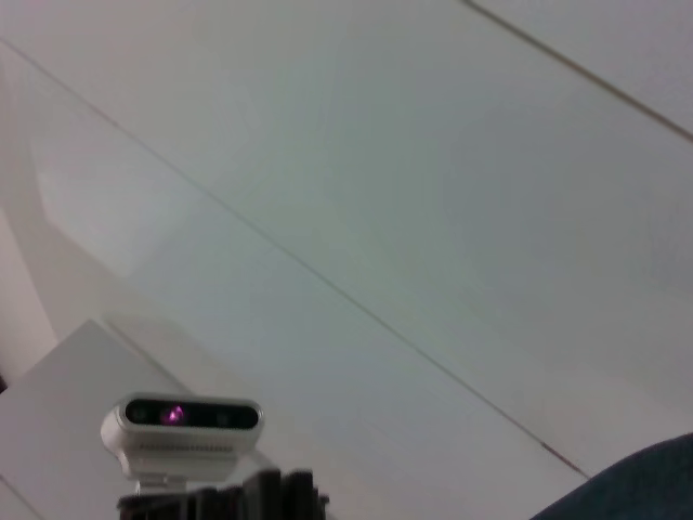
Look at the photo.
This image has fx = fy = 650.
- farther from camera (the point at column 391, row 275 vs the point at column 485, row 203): the point at column 391, row 275
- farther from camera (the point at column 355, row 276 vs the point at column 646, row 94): the point at column 355, row 276
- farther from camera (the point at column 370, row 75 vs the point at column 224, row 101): the point at column 224, row 101
